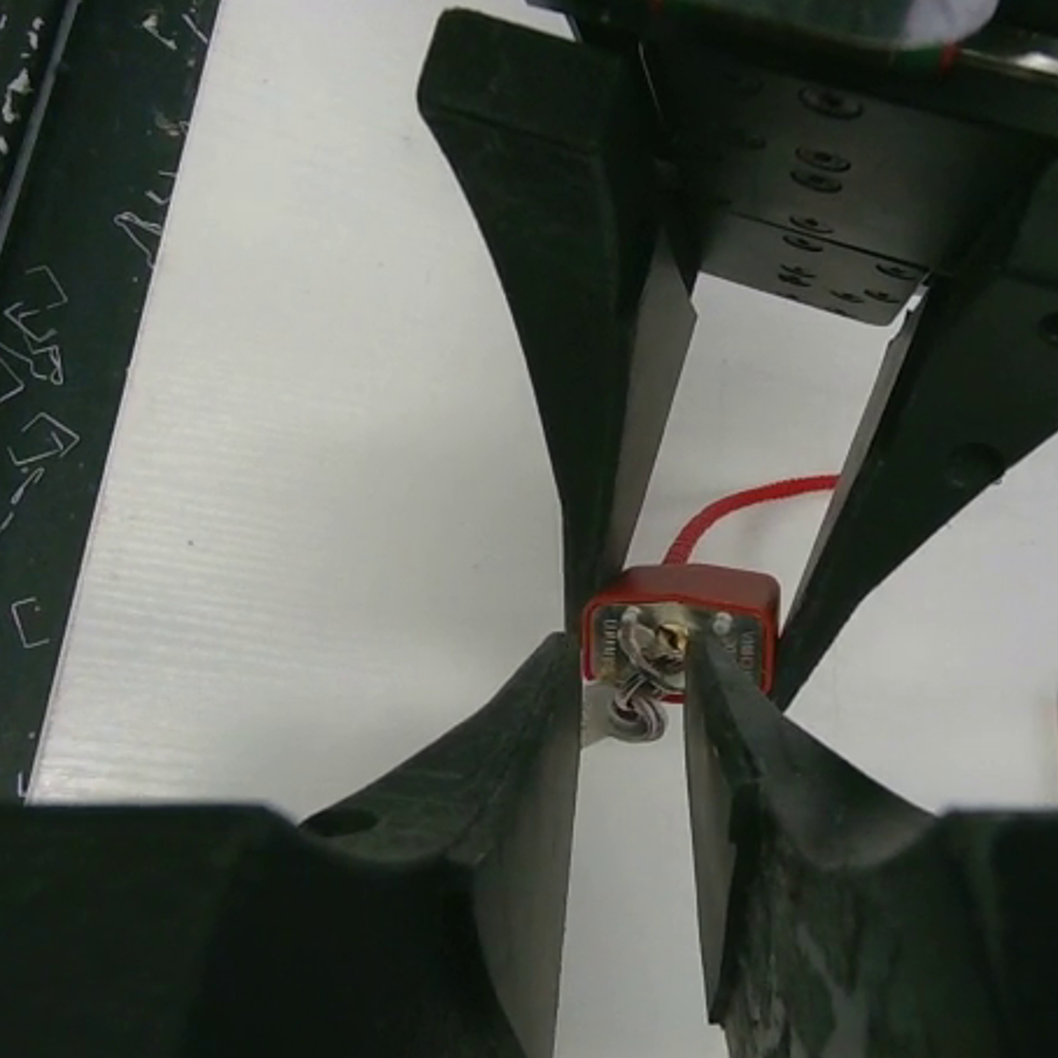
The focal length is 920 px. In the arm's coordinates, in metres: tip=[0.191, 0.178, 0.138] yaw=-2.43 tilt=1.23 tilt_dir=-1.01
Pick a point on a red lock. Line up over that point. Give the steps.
Red lock: pixel (639, 623)
Where the gripper would land: (604, 672)
Gap right in the image ≈ 0.005 m
Gap up in the image ≈ 0.009 m
Image right, in the arm's axes = (cos(yaw), sin(yaw)) = (cos(-2.43), sin(-2.43)) = (-0.757, -0.653)
Image up, in the arm's axes = (-sin(yaw), cos(yaw)) = (0.653, -0.757)
Move = gap right · image right + gap up · image up = 0.005 · (-0.757, -0.653) + 0.009 · (0.653, -0.757) = (0.002, -0.010) m
Goal = tip + move = (0.191, 0.178) + (0.002, -0.010) = (0.193, 0.168) m
Length of the move = √(0.002² + (-0.010)²) = 0.010 m
Lined up before moving (within 0.02 m)? 0.010 < 0.02, so yes
